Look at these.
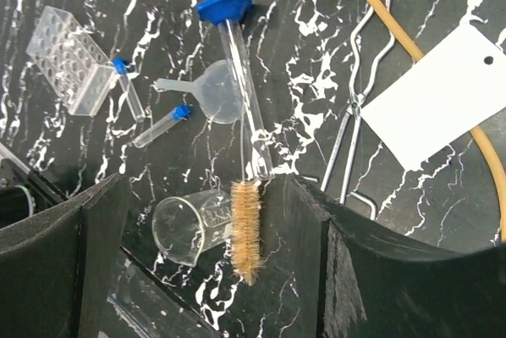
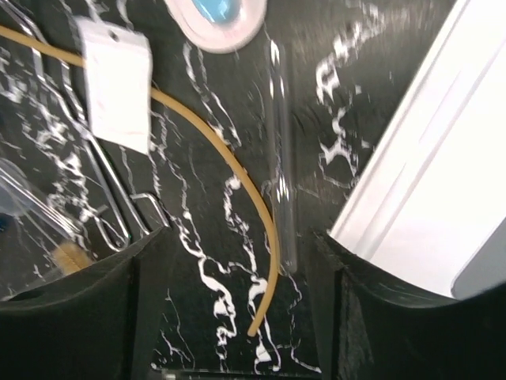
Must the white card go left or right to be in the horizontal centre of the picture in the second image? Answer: right
